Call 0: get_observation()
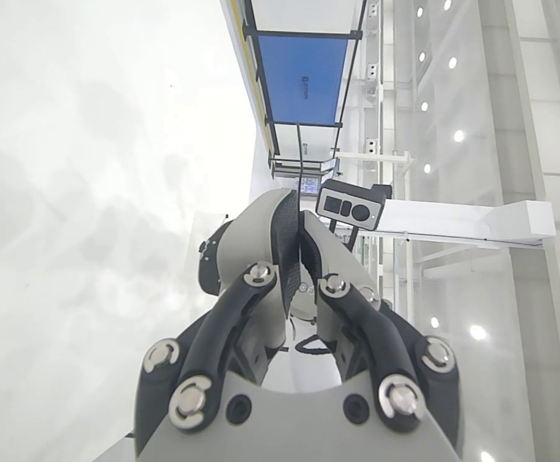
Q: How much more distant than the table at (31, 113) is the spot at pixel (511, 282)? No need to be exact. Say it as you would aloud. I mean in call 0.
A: Nine feet.
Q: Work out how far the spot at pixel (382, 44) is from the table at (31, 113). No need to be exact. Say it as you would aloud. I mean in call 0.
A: Eighteen feet.
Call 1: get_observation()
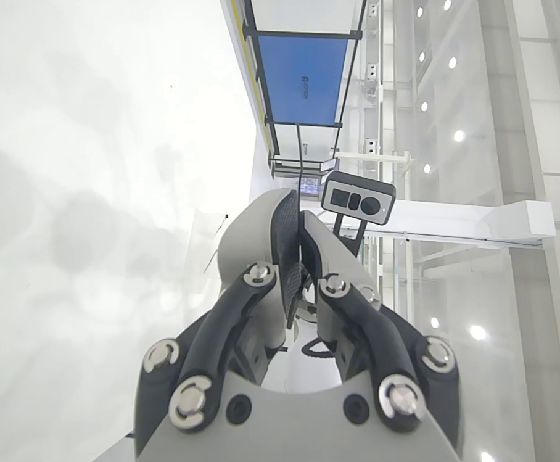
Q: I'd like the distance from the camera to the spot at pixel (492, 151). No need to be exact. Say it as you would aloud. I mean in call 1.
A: Ten feet.
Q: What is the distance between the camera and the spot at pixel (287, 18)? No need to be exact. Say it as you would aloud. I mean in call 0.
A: Seven feet.
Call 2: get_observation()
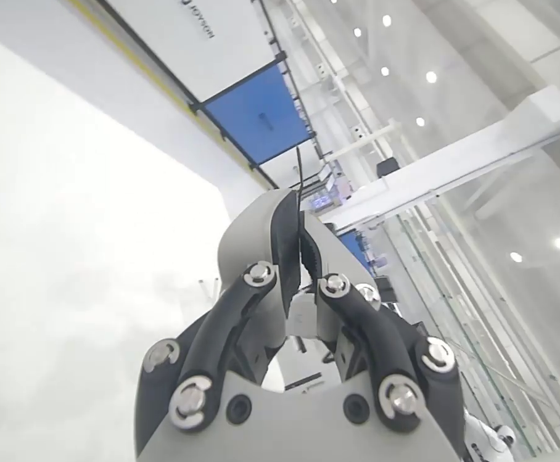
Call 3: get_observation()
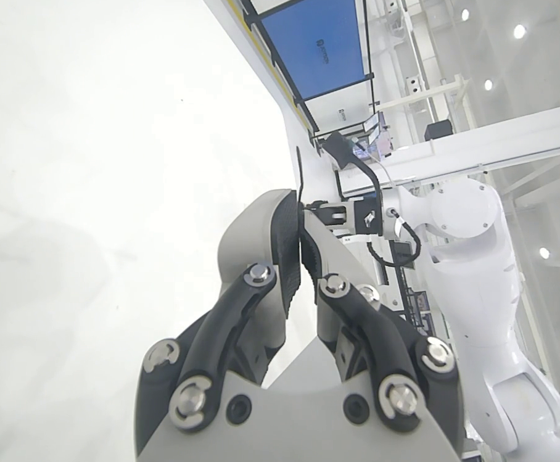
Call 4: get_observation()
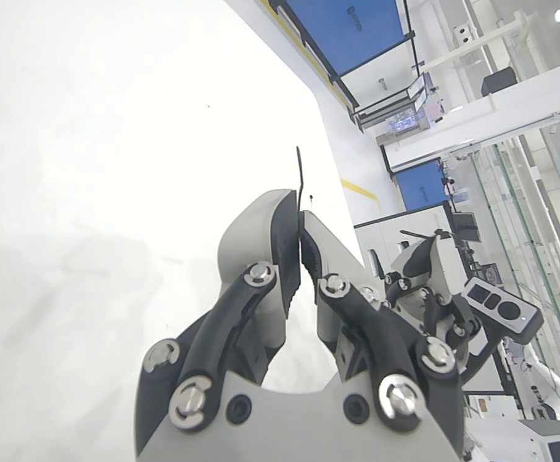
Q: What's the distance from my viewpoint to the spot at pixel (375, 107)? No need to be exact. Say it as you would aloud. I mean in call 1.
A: Fifteen feet.
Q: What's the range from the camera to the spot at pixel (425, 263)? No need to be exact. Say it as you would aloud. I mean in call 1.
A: Fourteen feet.
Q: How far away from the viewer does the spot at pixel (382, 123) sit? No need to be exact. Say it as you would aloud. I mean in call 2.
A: Fourteen feet.
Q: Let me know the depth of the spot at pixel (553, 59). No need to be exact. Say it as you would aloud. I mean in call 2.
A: Seven feet.
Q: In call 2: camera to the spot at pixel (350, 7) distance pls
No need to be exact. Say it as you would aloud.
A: Fourteen feet.
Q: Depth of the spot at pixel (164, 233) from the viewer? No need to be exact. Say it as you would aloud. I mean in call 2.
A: Two feet.
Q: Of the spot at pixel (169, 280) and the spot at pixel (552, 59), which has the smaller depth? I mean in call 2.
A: The spot at pixel (169, 280).
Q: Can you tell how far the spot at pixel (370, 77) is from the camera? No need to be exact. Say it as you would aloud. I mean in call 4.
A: Eleven feet.
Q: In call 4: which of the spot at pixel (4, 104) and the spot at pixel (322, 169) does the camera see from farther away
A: The spot at pixel (322, 169).
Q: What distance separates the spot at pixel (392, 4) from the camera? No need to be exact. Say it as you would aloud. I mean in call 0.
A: Fifteen feet.
